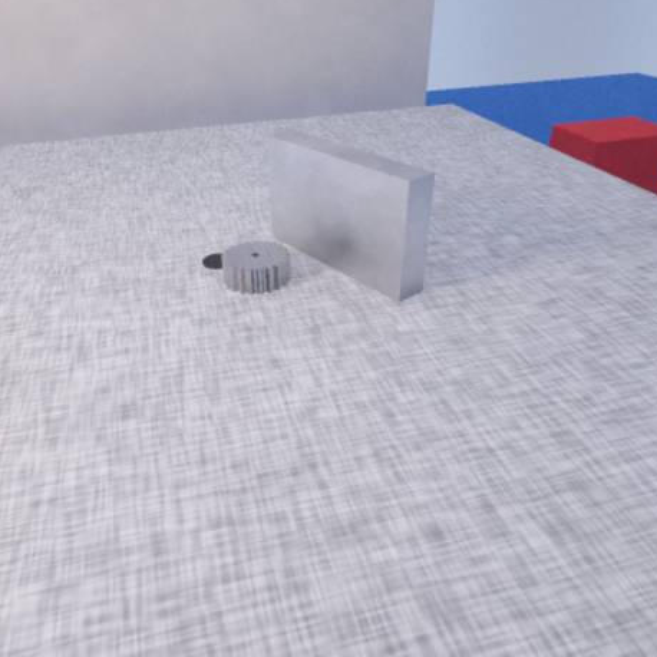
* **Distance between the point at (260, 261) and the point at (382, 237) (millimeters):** 83
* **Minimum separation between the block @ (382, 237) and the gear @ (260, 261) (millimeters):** 27
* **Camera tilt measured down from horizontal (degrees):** 33
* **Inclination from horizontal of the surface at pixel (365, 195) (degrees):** 90
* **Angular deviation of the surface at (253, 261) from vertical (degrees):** 89
